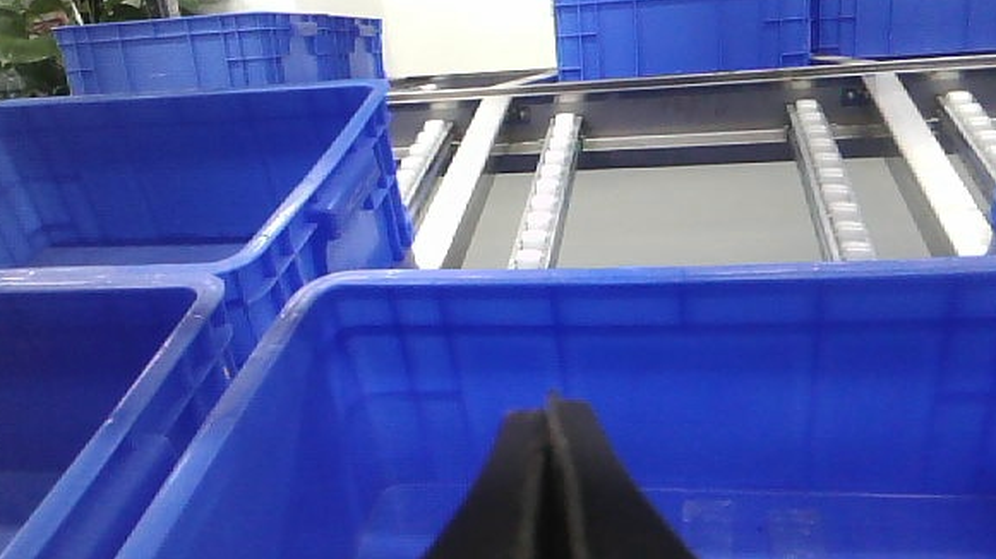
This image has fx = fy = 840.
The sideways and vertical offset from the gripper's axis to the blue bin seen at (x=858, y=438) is 18.1 cm right and 20.0 cm down.
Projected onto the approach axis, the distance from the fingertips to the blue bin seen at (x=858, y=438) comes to 30.5 cm.
